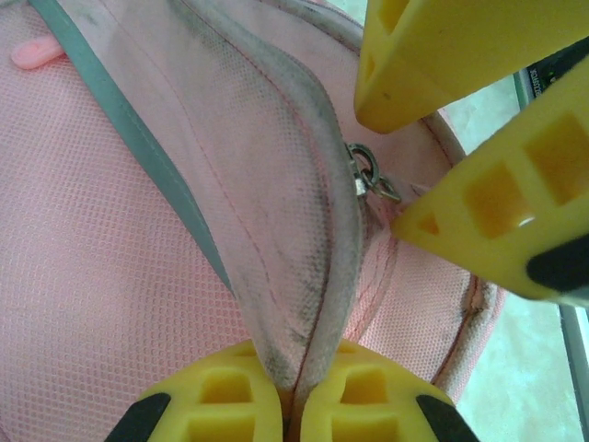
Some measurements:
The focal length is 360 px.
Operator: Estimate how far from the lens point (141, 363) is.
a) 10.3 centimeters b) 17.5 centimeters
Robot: a
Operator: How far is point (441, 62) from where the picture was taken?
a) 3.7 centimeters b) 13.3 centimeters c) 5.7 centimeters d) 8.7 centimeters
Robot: d
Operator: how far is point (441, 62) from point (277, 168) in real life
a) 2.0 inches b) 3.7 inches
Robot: a
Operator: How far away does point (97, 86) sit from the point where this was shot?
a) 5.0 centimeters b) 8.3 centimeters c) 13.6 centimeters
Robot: c
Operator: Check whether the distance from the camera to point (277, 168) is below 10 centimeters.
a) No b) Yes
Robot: b
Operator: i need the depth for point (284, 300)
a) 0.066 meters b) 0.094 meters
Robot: a
